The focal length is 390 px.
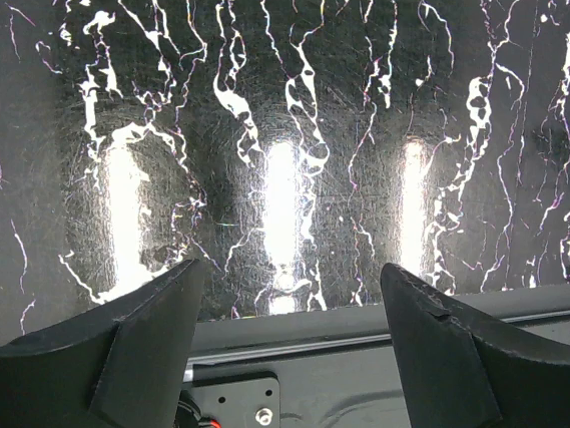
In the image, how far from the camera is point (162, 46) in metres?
0.28

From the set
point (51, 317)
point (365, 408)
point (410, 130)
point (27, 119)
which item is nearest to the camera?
point (27, 119)

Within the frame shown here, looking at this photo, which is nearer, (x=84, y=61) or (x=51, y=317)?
(x=84, y=61)

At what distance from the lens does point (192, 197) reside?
0.998 ft

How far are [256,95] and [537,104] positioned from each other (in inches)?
10.41

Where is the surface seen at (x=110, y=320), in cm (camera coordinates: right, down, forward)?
(-3.8, 2.3, 8.5)

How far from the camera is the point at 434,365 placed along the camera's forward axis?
3.71 inches

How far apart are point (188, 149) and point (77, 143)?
7.7 centimetres

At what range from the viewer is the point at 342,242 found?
0.34 metres

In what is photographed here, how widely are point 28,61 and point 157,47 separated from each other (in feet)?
0.28

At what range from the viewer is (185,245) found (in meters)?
0.31

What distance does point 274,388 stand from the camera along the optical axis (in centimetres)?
34.3

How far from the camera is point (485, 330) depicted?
0.08 metres

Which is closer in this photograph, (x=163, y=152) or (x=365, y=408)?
(x=163, y=152)

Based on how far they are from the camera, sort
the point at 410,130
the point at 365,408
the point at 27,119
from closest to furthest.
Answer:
the point at 27,119 → the point at 410,130 → the point at 365,408

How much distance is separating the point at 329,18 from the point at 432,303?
26.9cm

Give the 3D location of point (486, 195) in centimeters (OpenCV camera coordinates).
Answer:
(19.0, -1.7, 36.1)

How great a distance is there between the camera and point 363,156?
32.8cm

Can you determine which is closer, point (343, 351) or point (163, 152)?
point (163, 152)

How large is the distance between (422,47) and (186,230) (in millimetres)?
245

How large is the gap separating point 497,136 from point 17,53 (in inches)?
15.20

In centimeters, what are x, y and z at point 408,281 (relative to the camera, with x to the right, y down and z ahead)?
(3.8, 2.1, 11.8)

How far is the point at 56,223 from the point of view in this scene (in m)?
0.29
